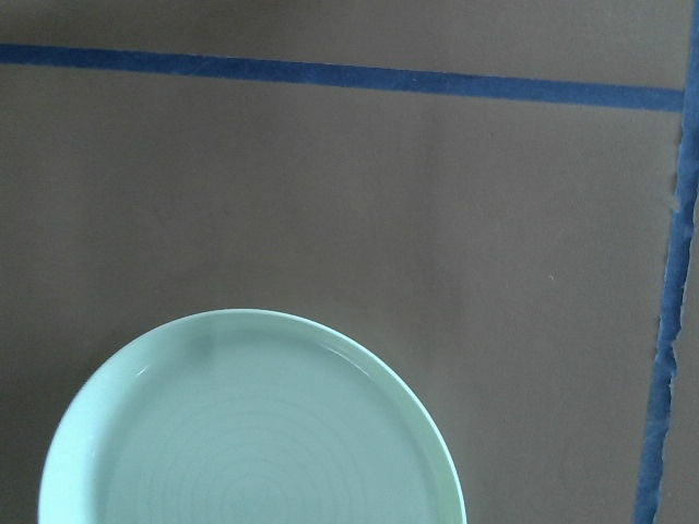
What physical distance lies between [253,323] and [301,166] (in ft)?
0.246

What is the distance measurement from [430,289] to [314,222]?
0.062 metres

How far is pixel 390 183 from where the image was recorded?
229 millimetres

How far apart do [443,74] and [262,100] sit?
0.273ft

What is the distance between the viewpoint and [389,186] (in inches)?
9.03

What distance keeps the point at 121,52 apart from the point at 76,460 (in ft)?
0.628

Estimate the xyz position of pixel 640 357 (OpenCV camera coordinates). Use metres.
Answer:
(0.125, 0.040, 0.218)

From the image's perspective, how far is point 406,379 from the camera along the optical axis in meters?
0.229

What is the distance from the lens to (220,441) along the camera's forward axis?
0.757 feet

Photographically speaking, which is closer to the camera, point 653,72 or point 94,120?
point 653,72

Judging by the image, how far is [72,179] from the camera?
0.804 ft

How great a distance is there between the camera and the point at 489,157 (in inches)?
8.83

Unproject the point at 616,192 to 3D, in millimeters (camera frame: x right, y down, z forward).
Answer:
(115, -31, 219)

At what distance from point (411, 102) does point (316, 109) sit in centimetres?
4.3

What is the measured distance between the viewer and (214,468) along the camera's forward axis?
0.231m

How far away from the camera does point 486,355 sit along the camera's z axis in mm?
225

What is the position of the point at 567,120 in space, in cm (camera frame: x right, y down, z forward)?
(9.5, -6.3, 22.1)

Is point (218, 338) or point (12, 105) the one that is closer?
point (218, 338)

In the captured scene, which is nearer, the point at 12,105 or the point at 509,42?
the point at 509,42

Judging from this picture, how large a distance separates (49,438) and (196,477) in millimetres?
78

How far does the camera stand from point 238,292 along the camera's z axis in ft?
0.779
